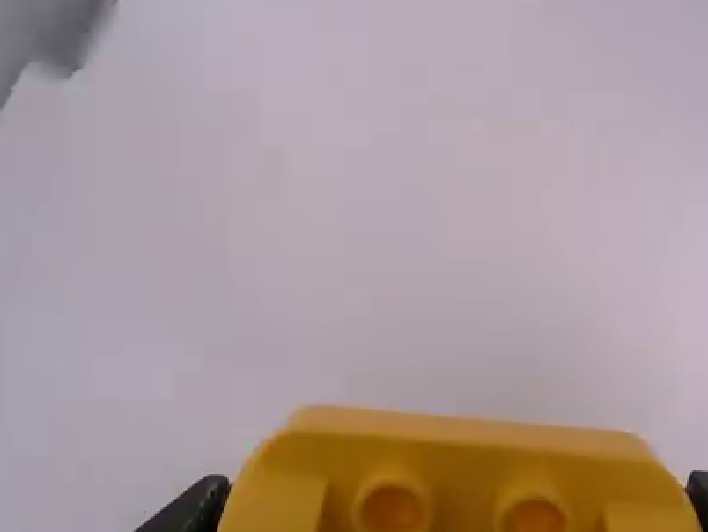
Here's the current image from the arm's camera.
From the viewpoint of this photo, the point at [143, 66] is 33.3 cm away.
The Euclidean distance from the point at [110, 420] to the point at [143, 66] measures 16.2 cm.
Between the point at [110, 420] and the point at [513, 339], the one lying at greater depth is the point at [110, 420].
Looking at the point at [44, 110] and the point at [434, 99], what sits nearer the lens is the point at [434, 99].
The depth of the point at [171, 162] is 32.1 cm.
